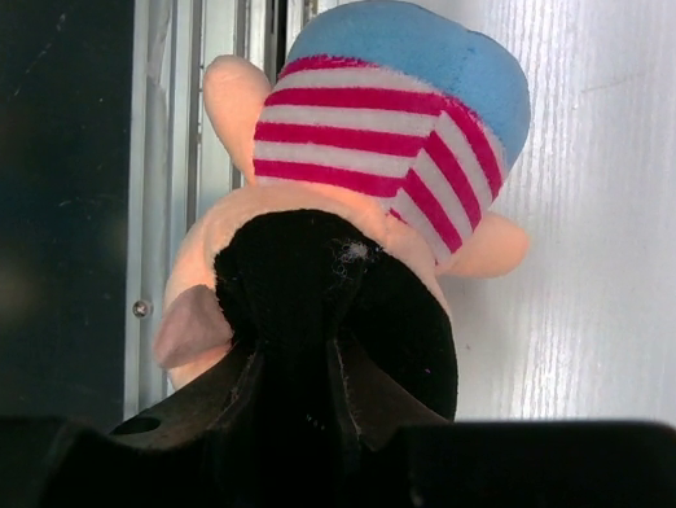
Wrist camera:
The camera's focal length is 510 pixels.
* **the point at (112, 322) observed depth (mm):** 319
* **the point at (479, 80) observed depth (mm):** 151
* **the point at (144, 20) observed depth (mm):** 318
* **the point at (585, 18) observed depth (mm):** 265
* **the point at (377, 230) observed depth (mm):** 146
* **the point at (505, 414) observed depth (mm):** 270
